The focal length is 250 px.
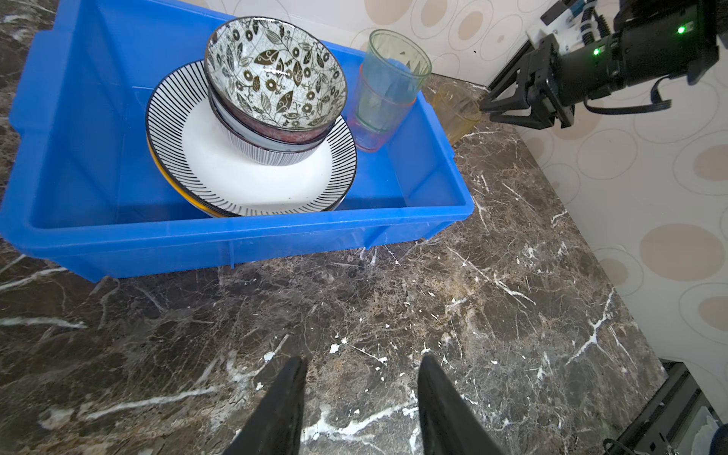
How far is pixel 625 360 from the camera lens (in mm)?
439

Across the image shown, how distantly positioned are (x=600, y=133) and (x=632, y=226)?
0.207 m

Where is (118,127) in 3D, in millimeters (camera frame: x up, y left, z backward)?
(95, 246, -259)

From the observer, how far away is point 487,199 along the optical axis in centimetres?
48.5

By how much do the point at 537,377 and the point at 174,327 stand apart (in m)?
0.437

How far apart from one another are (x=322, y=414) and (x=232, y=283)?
0.145 m

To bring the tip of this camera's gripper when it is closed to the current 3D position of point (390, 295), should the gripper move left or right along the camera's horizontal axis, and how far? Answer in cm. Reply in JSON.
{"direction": "right", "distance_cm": 3.7}

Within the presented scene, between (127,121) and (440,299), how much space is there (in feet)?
1.362

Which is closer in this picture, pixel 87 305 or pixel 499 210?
pixel 87 305

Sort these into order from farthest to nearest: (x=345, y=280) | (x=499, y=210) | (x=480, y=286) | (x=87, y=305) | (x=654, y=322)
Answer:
(x=654, y=322)
(x=499, y=210)
(x=480, y=286)
(x=345, y=280)
(x=87, y=305)

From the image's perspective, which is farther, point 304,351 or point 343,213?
point 304,351

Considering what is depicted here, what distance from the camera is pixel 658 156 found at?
51.0 cm

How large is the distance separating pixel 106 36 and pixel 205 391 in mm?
324

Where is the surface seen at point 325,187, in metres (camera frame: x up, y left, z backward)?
(0.043, 0.041, -0.297)

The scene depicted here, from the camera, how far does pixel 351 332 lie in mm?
278

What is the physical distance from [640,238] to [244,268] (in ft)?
2.509

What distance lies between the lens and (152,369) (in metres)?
0.204

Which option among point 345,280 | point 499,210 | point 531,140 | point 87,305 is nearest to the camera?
point 87,305

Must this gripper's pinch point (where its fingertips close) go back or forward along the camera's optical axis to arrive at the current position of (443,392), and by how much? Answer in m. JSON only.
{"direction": "back", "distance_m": 0.019}

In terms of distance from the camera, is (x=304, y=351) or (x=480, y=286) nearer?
(x=304, y=351)

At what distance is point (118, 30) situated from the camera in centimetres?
25.0

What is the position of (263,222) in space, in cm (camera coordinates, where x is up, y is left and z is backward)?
(0.4, 7.1, -18.7)

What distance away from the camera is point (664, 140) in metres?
0.502

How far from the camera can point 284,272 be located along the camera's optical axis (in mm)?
278

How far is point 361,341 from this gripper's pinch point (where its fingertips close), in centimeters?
19.6

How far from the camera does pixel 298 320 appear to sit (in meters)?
0.263

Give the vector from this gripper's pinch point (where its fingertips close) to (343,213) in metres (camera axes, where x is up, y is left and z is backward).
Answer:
(0.062, 0.014, -0.125)
